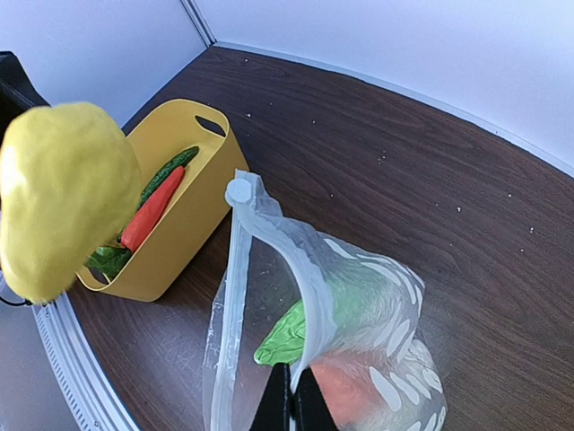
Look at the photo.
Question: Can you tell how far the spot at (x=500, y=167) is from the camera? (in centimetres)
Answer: 37.7

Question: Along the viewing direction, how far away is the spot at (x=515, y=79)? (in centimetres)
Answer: 32.8

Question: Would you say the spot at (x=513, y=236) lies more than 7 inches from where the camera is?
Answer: Yes

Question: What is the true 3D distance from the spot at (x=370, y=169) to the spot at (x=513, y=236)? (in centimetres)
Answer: 22.9

